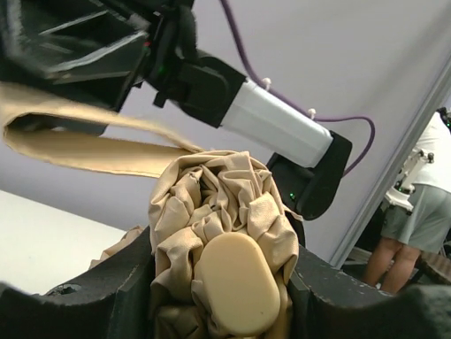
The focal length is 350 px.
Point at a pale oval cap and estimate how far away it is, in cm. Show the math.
Location: (240, 283)
Edges: (213, 239), (262, 331)
Span in the image = √((262 − 213)² + (331 − 239)²) = 104 px
Physical span ≈ 2.3 cm
Distance from the camera = focal length × physical span / span in the image = 350 × 2.3 / 104 = 7.7 cm
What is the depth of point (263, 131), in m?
0.372
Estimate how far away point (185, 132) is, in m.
0.833
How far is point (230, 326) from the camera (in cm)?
7.6
